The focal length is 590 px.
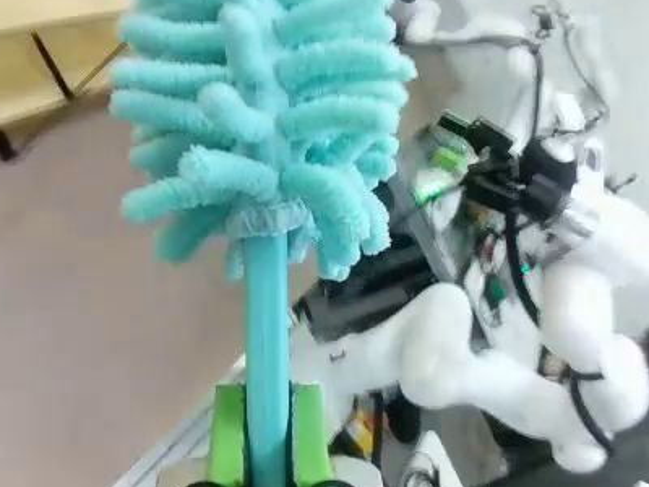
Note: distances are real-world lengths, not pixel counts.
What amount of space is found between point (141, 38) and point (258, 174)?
0.04 metres

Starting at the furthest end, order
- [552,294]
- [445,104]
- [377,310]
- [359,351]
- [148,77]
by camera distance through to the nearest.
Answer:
[445,104], [377,310], [359,351], [552,294], [148,77]

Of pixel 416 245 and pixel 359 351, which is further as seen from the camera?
pixel 416 245

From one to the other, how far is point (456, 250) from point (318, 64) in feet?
7.15

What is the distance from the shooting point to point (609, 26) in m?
2.90

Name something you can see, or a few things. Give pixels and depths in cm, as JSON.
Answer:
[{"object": "teal fluffy duster", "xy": [260, 54], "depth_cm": 11.3}]

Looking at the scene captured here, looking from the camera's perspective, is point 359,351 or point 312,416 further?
point 359,351

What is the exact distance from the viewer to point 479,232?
2488mm

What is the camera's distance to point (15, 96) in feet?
1.77

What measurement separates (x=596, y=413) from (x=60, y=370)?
783 mm

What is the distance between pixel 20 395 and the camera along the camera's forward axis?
1.963 feet

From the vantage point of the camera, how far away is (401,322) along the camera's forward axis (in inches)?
42.15

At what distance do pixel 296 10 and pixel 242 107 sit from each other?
0.03 metres

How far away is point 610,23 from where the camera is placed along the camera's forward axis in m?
2.89

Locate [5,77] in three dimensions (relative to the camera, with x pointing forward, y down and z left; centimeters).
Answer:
(53.6, -17.8, 32.7)

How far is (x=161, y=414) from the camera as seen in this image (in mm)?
752

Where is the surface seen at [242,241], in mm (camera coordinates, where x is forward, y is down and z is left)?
(123, -1, 17)

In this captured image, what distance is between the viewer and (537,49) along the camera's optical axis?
1790mm
